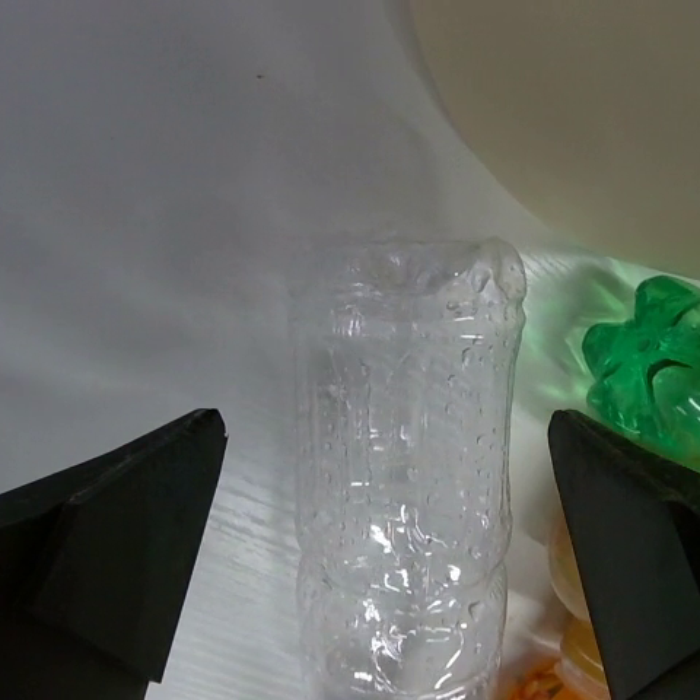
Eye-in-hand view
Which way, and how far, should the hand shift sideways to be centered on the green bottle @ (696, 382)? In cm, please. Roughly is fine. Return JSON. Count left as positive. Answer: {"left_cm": -10}
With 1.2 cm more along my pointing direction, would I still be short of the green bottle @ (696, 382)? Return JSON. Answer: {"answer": true}
